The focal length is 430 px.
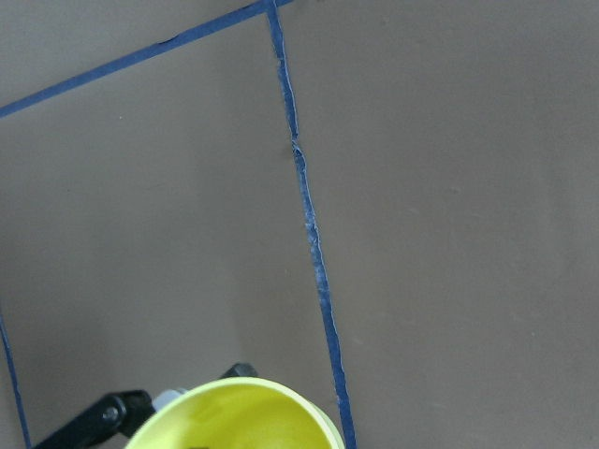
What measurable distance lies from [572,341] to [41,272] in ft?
1.586

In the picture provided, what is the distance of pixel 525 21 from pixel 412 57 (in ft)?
0.230

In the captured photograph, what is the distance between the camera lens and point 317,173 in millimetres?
329

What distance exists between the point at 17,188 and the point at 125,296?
17.4cm

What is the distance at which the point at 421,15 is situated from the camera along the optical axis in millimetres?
289

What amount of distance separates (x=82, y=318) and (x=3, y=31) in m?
0.304

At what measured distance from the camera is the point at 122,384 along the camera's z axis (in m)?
0.432

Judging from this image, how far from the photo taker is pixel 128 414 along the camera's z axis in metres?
0.210

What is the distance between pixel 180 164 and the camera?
1.233ft

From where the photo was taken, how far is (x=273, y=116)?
13.29 inches

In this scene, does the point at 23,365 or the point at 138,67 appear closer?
the point at 138,67

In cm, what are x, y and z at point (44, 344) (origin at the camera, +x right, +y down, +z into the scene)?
(-27.7, 13.2, 46.7)

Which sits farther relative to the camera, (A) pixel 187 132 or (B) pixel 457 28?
(A) pixel 187 132

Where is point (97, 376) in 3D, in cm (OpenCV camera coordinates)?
(-20.8, 15.7, 44.3)

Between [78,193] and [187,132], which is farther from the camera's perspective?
[78,193]

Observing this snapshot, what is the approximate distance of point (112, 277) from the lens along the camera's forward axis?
42.0 centimetres

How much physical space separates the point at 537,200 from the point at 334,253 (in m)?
0.142

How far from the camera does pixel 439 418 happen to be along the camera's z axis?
1.037 feet

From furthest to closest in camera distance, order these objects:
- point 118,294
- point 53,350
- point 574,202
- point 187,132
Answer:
point 53,350 → point 118,294 → point 187,132 → point 574,202

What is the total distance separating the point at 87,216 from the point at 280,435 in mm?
306

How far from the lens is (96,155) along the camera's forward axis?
1.344ft

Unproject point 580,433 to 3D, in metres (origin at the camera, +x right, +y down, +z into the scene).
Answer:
(0.184, 0.138, 0.282)

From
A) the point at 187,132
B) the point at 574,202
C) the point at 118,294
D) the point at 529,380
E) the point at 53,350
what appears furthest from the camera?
the point at 53,350
